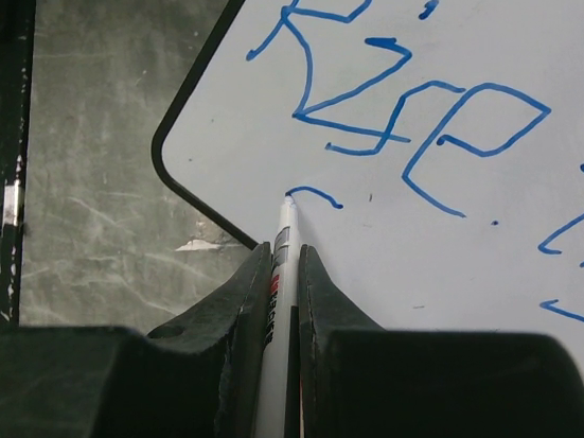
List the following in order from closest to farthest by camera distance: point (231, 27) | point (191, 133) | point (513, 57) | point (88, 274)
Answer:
point (513, 57)
point (231, 27)
point (191, 133)
point (88, 274)

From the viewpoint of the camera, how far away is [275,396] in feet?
0.299

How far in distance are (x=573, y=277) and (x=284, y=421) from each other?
156mm

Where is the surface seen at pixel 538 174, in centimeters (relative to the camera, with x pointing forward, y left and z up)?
(16.6, -10.0, 1.8)

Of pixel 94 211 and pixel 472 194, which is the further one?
pixel 94 211

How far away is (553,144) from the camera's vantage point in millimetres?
160

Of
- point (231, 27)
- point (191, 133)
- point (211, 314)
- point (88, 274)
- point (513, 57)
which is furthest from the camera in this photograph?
point (88, 274)

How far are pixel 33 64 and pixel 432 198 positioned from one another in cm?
28.6

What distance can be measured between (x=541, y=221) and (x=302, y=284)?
120 millimetres

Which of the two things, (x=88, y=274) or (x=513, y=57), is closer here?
(x=513, y=57)

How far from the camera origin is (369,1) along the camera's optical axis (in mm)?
156

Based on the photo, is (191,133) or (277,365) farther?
(191,133)

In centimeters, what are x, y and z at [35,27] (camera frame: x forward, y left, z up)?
(29.6, 18.4, 13.8)

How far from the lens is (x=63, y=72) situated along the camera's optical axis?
0.288m

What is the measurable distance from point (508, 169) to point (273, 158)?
100 millimetres

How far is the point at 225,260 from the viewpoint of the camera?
0.853ft

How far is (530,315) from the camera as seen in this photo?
0.626ft

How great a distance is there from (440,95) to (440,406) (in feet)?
0.507

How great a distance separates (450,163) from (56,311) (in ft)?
0.800

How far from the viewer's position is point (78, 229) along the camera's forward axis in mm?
269

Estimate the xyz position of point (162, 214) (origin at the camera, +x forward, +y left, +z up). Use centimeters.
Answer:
(26.7, 8.2, 0.3)

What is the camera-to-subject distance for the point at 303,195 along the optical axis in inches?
7.71

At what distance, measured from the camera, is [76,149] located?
0.278 meters
